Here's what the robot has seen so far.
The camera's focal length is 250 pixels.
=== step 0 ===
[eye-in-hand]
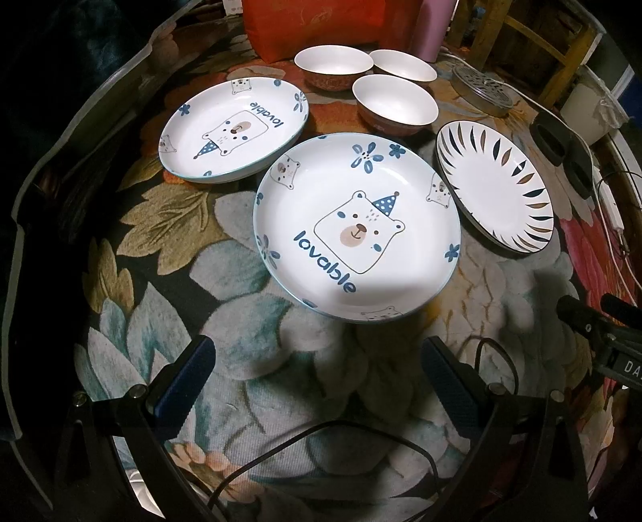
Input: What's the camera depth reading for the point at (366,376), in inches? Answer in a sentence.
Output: The camera is 7.7 inches from the point at (366,376).
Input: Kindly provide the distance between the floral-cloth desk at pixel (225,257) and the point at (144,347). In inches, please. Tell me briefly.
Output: ~5.0 inches
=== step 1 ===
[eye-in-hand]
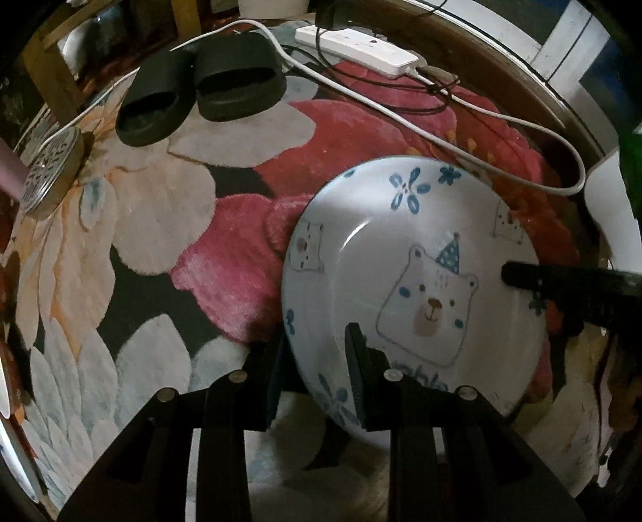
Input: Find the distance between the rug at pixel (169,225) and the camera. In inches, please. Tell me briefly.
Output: Close to 6.6 inches.
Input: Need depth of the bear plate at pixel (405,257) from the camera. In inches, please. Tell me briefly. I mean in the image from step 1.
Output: Close to 5.8 inches.
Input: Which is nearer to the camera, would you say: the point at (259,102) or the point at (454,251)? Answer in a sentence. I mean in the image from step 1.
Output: That would be the point at (454,251).
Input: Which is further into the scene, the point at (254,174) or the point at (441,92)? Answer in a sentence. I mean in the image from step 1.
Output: The point at (441,92), it's more distant.
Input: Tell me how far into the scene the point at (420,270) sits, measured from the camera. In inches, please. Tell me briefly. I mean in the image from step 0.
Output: Maybe 8.2 inches.
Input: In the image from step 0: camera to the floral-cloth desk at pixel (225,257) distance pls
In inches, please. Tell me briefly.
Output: Somewhere near 8.8 inches.
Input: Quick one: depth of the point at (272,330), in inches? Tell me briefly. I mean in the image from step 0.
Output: Depth: 8.1 inches.
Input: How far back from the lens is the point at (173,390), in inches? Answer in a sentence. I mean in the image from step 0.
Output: The point at (173,390) sits about 2.6 inches away.
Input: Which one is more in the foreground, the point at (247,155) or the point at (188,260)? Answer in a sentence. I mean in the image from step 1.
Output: The point at (188,260) is nearer.
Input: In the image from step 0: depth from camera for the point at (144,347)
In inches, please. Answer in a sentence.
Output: The depth is 7.6 inches.
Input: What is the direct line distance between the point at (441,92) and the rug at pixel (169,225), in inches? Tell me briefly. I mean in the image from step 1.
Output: approx 14.5 inches
